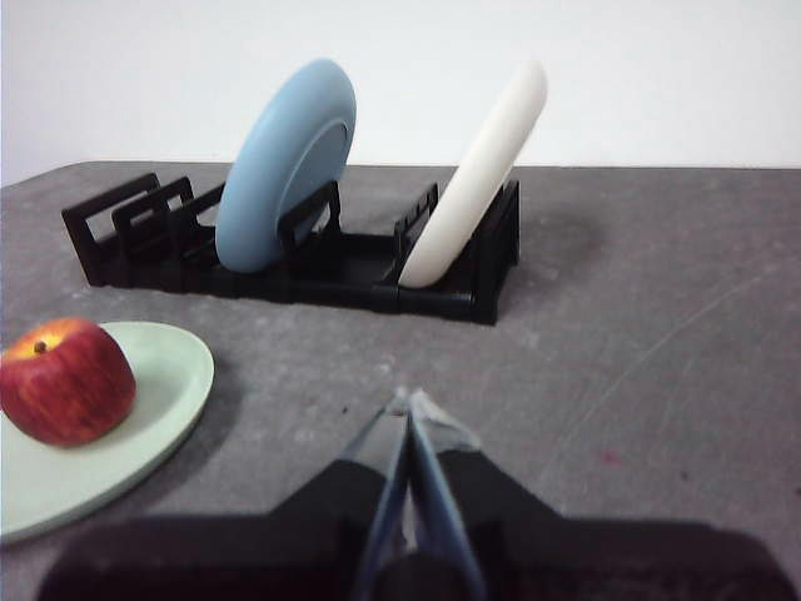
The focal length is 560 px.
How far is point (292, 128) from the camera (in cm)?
39.9
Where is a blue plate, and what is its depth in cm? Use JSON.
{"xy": [289, 164], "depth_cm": 41.7}
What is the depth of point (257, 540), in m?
0.055
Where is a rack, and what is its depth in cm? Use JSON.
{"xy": [339, 268], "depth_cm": 53.0}
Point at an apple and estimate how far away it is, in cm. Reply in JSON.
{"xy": [66, 382], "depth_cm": 31.5}
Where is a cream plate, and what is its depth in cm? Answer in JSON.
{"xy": [482, 169], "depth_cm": 35.3}
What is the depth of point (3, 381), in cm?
31.2
